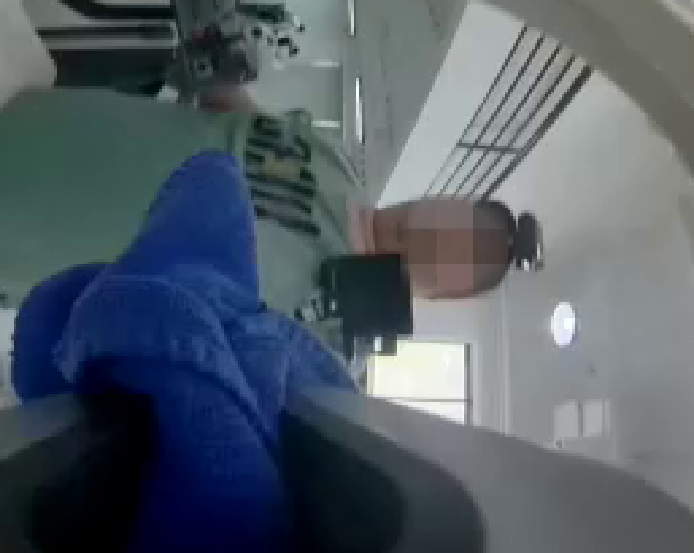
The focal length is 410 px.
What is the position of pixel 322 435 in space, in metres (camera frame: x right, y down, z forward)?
(-0.004, 0.034, 0.089)

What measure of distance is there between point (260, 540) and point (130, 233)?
0.540 m

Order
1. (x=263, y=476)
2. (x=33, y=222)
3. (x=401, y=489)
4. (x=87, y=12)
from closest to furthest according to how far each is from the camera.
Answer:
(x=401, y=489)
(x=263, y=476)
(x=33, y=222)
(x=87, y=12)

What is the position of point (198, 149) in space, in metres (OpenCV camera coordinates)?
(-0.225, -0.193, 0.579)

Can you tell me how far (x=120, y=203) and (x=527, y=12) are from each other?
0.545 meters

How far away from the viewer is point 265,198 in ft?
1.977

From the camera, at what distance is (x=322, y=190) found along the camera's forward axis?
67.4 centimetres

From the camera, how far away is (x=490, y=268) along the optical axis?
0.703m

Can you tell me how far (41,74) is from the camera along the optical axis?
58.1cm

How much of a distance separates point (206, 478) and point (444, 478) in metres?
0.051

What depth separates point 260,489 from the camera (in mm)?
92

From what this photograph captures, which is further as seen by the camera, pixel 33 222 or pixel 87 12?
pixel 87 12

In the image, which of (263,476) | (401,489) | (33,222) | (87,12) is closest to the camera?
(401,489)

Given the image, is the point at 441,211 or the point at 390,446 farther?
the point at 441,211

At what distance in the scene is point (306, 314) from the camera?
2.077ft

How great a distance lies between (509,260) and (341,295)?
30.5cm

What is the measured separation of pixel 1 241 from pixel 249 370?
2.083 feet

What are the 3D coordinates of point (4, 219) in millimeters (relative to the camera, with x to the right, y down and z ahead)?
(-516, -63, 476)

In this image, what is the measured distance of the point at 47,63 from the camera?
58.7 cm

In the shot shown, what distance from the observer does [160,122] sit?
1.887 feet

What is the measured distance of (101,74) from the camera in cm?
73.5

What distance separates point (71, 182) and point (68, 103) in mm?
166

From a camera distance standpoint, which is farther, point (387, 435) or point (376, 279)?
point (376, 279)
